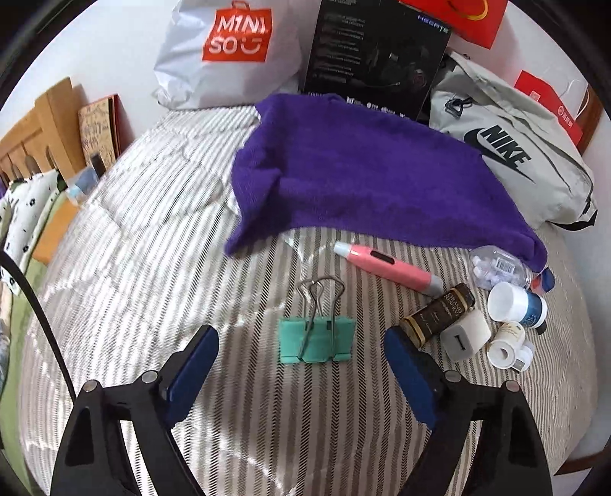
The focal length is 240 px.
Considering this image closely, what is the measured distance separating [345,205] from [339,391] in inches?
4.75

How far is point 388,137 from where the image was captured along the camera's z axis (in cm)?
28.0

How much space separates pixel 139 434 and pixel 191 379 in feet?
0.116

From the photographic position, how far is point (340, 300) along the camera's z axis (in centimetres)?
14.7

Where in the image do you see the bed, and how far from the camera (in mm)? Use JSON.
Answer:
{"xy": [153, 267], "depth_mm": 140}

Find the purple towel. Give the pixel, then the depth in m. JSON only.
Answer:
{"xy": [363, 179], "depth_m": 0.213}

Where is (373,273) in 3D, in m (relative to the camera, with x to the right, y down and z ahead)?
(0.050, 0.006, 0.160)

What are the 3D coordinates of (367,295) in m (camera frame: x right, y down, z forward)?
(0.043, 0.020, 0.152)

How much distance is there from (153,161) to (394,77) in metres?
0.375

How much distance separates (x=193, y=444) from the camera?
0.288 ft

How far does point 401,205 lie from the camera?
156mm

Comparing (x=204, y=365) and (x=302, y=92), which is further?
(x=302, y=92)

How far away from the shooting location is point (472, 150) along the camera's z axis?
27.4cm

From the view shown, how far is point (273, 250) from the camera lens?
161 millimetres

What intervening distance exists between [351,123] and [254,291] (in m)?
0.265

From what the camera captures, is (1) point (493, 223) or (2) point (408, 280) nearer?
(2) point (408, 280)

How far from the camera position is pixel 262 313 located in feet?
0.445

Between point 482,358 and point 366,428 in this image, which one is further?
point 482,358

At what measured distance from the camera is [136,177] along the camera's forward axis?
18.9 centimetres
